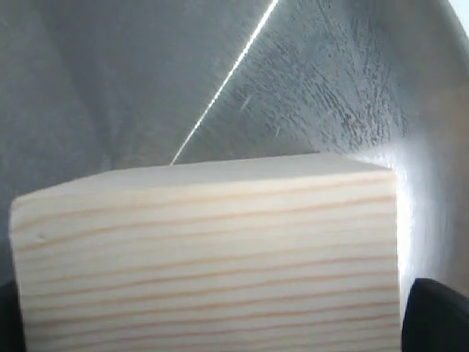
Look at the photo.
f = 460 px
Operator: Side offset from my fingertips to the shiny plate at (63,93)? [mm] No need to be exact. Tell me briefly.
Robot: About 58 mm to the left, I think.
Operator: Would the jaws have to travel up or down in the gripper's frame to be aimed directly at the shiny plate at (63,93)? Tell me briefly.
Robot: You'd move up.
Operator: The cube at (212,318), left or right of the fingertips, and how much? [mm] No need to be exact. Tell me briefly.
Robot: Something like 3 mm to the left.
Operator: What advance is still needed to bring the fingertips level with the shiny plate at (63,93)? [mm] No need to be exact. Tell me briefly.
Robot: 71 mm more.
